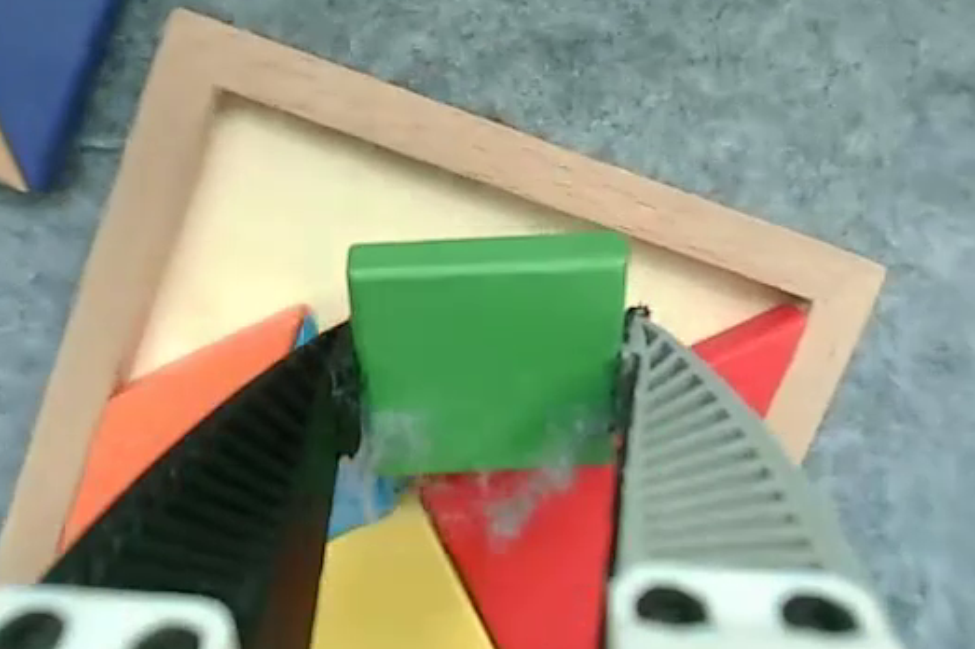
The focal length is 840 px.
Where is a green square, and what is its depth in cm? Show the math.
Position in the image: (481, 301)
Edge pixels: (357, 358), (620, 355)
Size in pixels = sqrt((620 - 357)**2 + (358 - 355)**2) = 263 px
Real size ~ 3.6 cm
Depth = focal length * real size / size in pixels = 840 * 3.6 / 263 = 11.5 cm
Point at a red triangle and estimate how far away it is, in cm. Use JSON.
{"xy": [545, 571], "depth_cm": 14.0}
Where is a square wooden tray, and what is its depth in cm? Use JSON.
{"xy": [535, 163], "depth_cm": 13.2}
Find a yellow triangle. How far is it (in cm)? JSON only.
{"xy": [386, 599], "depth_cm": 13.9}
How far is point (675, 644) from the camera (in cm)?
6.9
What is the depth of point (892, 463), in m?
0.149
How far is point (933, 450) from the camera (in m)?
0.149
